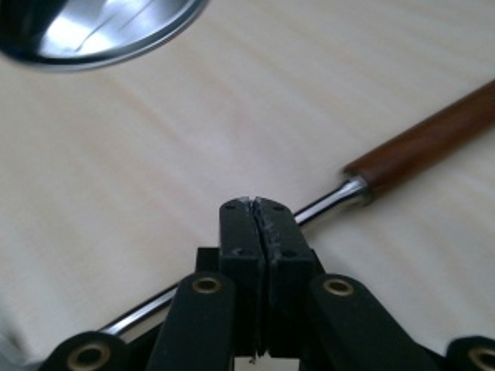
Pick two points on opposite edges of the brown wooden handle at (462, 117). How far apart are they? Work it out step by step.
True size ≈ 1.6 cm
Opposite edges: (455, 103), (474, 137)
Size in pixels = √((474 - 455)² + (137 - 103)²) = 39 px
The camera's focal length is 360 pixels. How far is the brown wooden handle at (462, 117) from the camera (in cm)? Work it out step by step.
Distance from the camera = focal length · true size / size in pixels = 360 · 1.6 / 39 = 14.8 cm
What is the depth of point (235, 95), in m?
0.17
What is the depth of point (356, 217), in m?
0.14
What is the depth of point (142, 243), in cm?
14.4
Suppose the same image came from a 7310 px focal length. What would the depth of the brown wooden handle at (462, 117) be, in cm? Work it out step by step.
Distance from the camera = focal length · true size / size in pixels = 7310 · 1.6 / 39 = 299.9 cm
